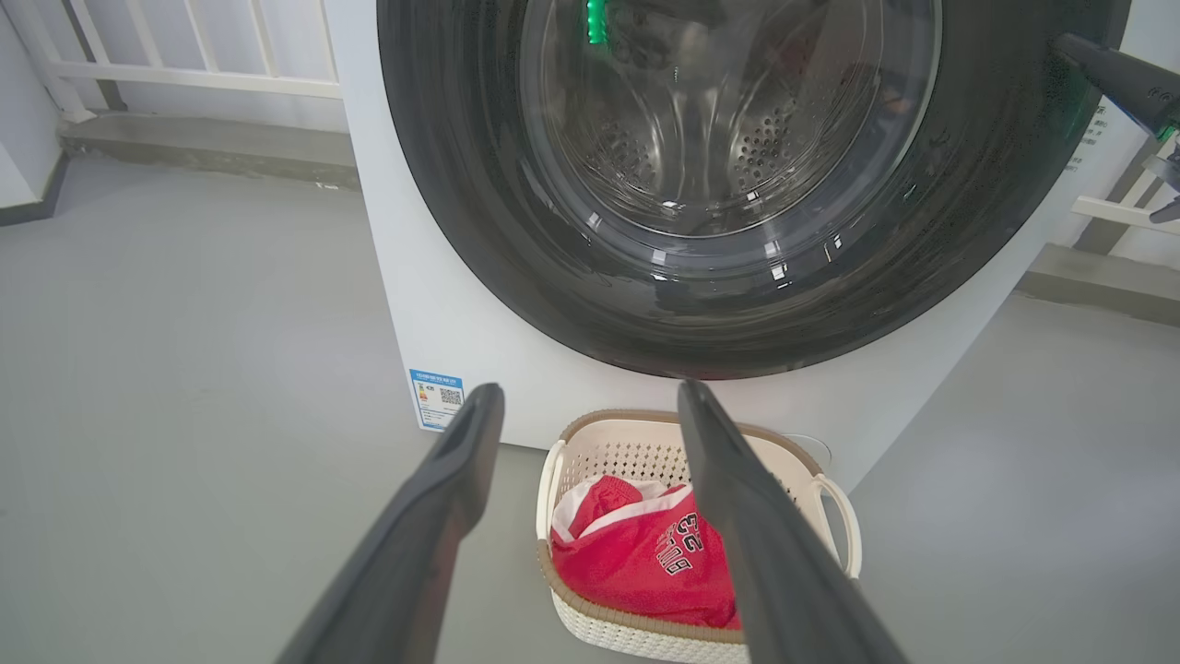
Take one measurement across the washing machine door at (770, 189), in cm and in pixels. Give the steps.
Real span ≈ 47.0 cm
Edge pixels: (418, 189), (1048, 189)
Span in pixels = 1048 − 418 = 630 px
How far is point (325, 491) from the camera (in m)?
0.58
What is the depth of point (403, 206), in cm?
43.3
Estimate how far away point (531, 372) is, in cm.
53.8
